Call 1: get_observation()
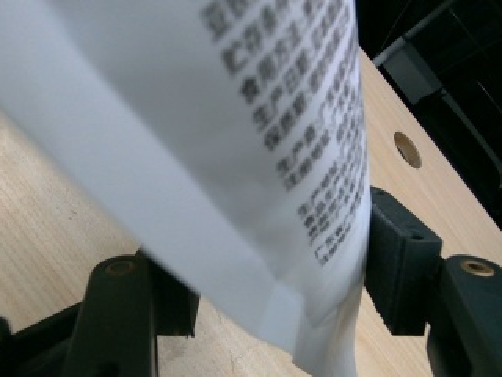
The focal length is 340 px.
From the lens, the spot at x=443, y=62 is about 51.5 inches away.
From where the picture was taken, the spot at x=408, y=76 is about 58.8 inches away.
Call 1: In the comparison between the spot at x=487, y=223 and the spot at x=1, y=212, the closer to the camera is the spot at x=1, y=212.
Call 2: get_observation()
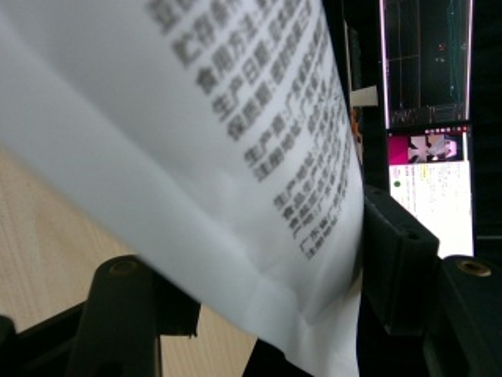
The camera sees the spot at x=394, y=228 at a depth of 3.0 inches.
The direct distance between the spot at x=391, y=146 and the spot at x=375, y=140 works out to 5.3 inches.
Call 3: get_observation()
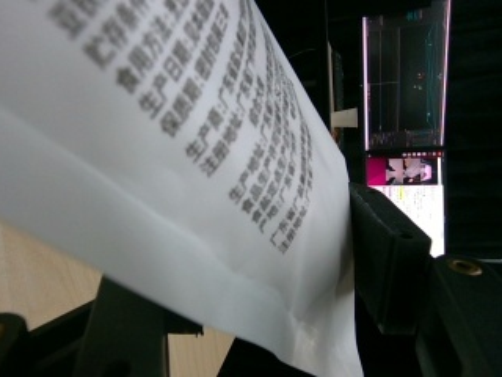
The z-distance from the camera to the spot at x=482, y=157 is 110.5 inches.
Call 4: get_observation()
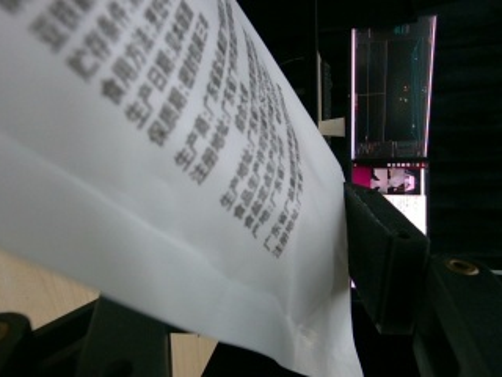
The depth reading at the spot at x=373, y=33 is 107.3 inches.
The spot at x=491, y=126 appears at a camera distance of 109.6 inches.
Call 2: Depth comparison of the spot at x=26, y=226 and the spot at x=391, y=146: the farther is the spot at x=391, y=146.
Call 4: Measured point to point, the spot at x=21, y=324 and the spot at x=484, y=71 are 133.7 inches apart.
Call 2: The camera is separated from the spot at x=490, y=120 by 105.8 inches.
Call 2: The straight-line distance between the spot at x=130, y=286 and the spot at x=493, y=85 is 129.7 inches.
